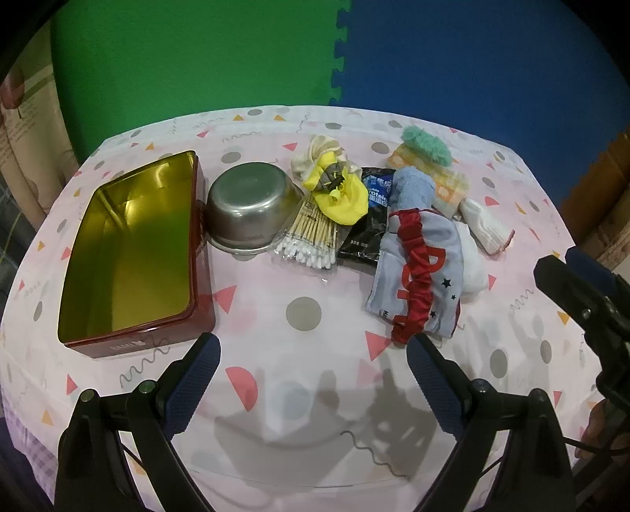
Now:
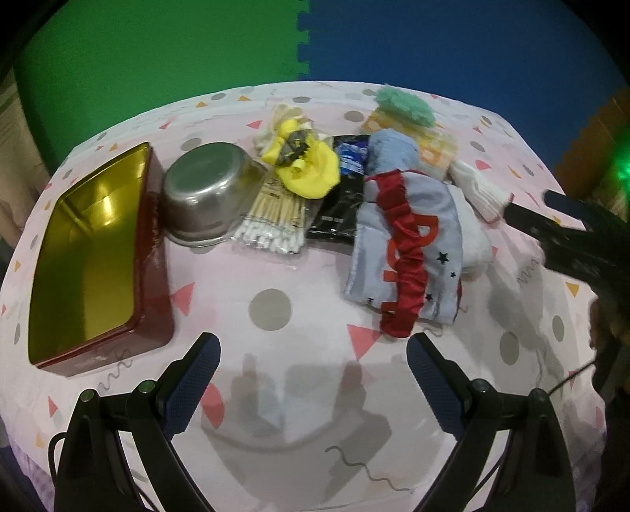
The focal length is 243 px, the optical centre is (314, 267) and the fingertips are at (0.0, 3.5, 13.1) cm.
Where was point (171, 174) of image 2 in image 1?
[218, 186]
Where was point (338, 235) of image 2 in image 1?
[362, 257]
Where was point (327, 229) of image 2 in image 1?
[354, 251]
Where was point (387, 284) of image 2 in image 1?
[400, 301]
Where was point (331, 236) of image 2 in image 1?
[357, 257]
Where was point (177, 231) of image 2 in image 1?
[220, 238]
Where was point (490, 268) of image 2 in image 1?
[487, 294]
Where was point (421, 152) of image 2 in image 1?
[437, 189]
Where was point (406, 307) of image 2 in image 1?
[414, 320]
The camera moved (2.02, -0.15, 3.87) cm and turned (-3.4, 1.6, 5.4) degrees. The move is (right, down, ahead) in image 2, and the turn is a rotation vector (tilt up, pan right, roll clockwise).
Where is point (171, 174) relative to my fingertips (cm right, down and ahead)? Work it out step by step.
Same point in image 1: (218, 186)
Lens distortion: too large to triangulate
Estimated depth ≈ 19.5 cm
Right of the camera ≈ -13.9 cm
Down from the camera ≈ -9.1 cm
From the fingertips = (right, down, depth) − fingertips = (-13.9, -9.1, 19.5) − (0.0, 3.5, 13.1) = (-13.9, -12.6, 6.4) cm
Is that point where the fingertips would close? no
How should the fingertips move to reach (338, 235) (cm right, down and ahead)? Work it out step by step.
Same point in image 1: (362, 257)
Lens distortion: too large to triangulate
Estimated depth ≈ 19.3 cm
Right of the camera = (x − centre x) × depth / focal length = (338 − 314) × 19.3 / 243 = 1.9 cm
Down from the camera = (y − centre y) × depth / focal length = (235 − 267) × 19.3 / 243 = -2.5 cm
From the fingertips = (right, down, depth) − fingertips = (1.9, -2.5, 19.3) − (0.0, 3.5, 13.1) = (1.9, -6.0, 6.2) cm
Is that point where the fingertips would close? no
